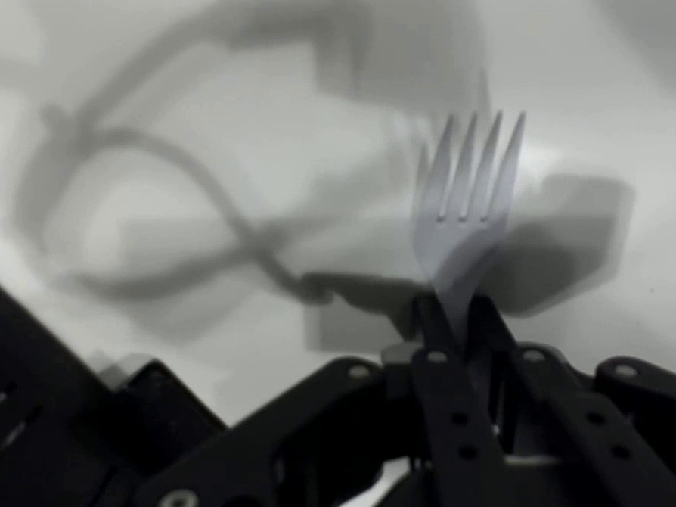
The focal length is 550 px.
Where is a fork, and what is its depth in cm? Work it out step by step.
Location: (461, 209)
Opposite edges: (414, 213), (503, 231)
Size in the image = sqrt((503 - 414)^2 + (231 - 213)^2) = 91 px
Actual size: about 2.7 cm
Depth = focal length * actual size / size in the image = 550 * 2.7 / 91 = 16.3 cm
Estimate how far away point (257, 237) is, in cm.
17.0
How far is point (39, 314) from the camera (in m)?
0.186
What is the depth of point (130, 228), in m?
0.171
